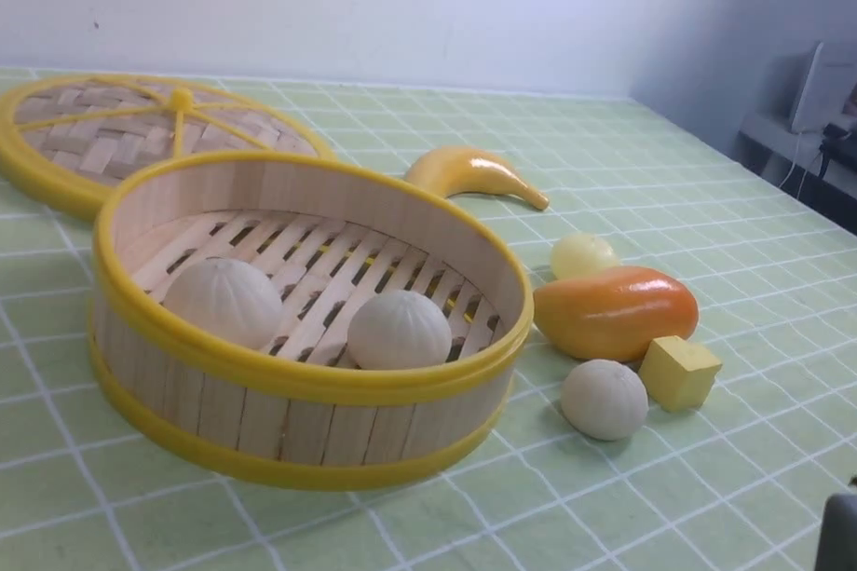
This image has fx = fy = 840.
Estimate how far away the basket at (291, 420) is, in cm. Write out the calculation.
Real size ≈ 19.4 cm
Edges: (95, 294), (518, 352)
Apparent size = √((518 − 95)² + (352 − 294)²) = 427 px
Depth = focal length × real size ÷ apparent size = 840 × 19.4 ÷ 427 = 38.2 cm
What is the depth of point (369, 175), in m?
0.532
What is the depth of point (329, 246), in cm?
52.0
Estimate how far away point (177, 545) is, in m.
0.340
